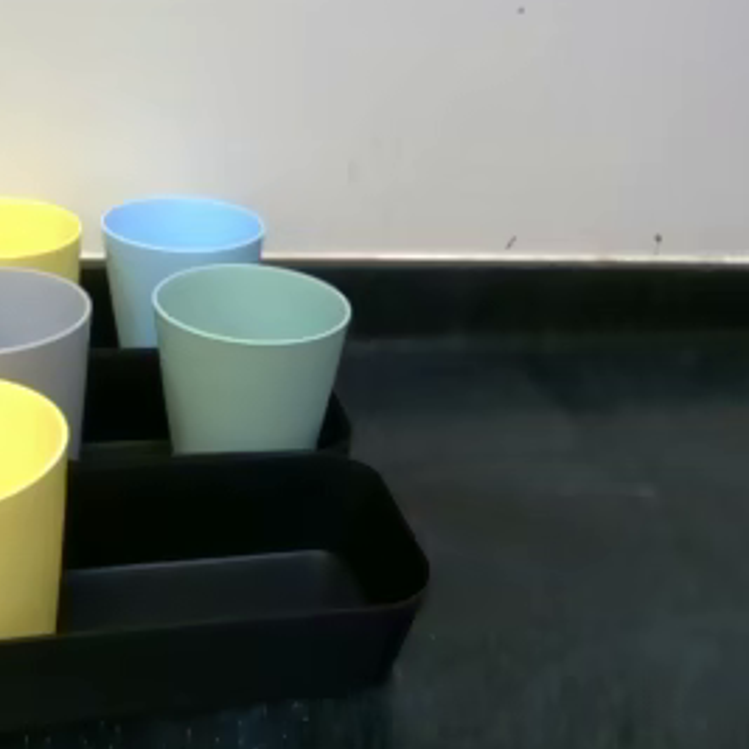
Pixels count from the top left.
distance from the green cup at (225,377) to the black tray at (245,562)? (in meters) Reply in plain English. The distance is about 0.073m.
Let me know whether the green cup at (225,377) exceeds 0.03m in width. Yes
